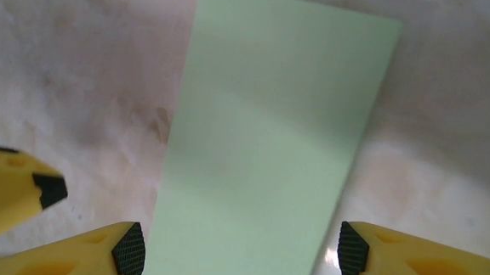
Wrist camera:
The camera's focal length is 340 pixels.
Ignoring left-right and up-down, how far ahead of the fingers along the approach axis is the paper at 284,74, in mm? 72
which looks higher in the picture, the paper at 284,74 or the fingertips the paper at 284,74
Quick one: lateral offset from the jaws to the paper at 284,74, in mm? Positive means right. 19
